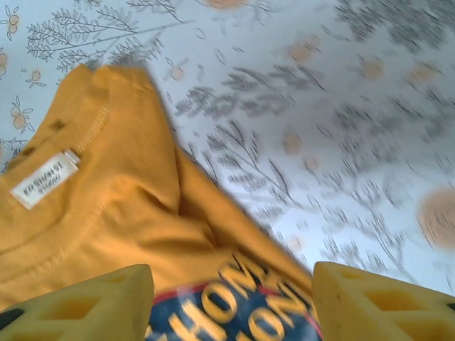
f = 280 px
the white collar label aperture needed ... 1.7 centimetres
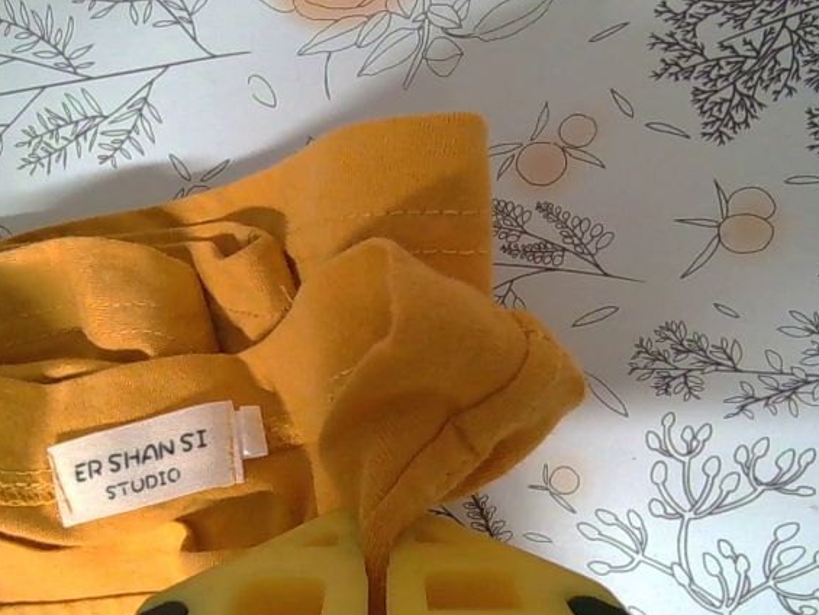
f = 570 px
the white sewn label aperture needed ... 1.7 centimetres
